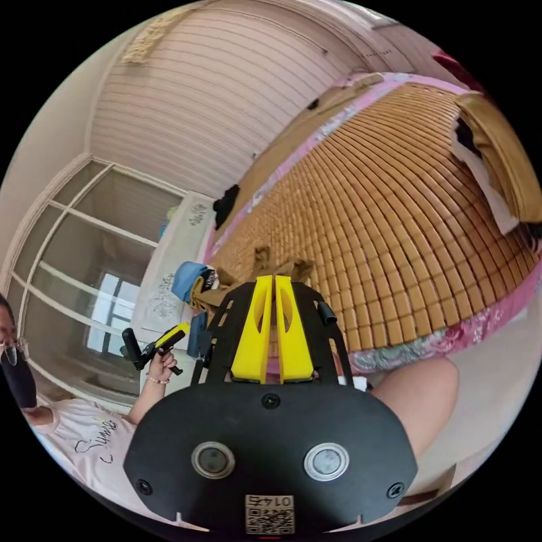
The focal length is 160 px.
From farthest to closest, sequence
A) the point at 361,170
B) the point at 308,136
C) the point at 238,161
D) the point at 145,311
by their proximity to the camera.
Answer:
the point at 238,161, the point at 145,311, the point at 308,136, the point at 361,170

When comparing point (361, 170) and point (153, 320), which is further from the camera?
point (153, 320)

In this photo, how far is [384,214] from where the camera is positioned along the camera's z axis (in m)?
0.260

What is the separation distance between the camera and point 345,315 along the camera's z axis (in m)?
0.270

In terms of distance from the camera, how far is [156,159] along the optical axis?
4.136ft

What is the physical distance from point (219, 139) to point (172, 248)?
1.244m

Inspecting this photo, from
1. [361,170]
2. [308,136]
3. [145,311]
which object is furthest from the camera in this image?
[145,311]

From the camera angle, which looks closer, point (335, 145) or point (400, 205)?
point (400, 205)

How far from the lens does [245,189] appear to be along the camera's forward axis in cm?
130.0

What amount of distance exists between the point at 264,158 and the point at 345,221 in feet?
4.333

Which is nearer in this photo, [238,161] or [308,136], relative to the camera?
[308,136]

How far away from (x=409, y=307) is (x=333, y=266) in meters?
0.177

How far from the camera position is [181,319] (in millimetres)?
1222

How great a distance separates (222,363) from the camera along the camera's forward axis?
2.38 inches

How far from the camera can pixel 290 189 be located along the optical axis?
611 mm

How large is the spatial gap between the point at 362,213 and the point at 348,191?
10.0cm

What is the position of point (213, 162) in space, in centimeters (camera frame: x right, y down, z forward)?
(-67.7, -130.8, 147.7)

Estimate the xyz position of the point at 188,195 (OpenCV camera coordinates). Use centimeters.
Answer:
(-107.1, -102.7, 169.6)

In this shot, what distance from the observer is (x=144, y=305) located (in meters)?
1.080

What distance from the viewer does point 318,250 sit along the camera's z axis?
379 mm

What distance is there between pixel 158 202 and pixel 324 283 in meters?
2.443

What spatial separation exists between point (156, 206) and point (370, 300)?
2607 mm

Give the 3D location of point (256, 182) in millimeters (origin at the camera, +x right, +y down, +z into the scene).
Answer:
(-122, -726, 1099)
